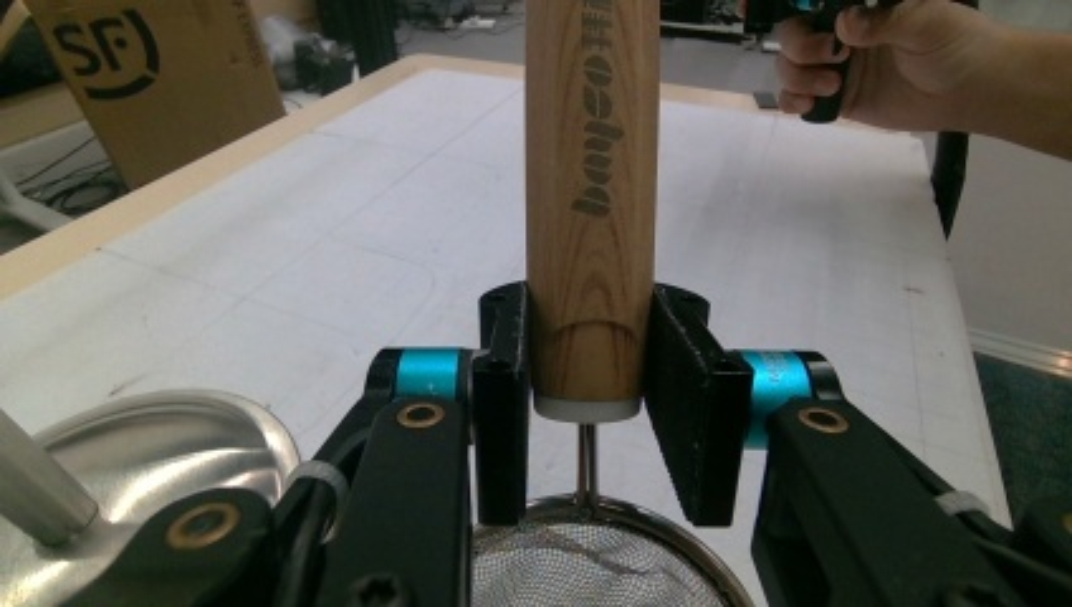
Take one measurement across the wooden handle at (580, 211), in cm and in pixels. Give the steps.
Actual span ≈ 2.0 cm
Edges: (527, 211), (653, 211)
Span in the image = 653 − 527 = 126 px
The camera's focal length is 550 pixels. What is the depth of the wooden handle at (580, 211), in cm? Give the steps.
Distance from the camera = focal length × actual span / span in the image = 550 × 2.0 / 126 = 8.7 cm
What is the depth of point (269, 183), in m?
0.423
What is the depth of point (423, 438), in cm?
6.6
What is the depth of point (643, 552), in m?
0.097
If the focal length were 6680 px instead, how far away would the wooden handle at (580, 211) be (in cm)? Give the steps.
Distance from the camera = focal length × actual span / span in the image = 6680 × 2.0 / 126 = 106.0 cm
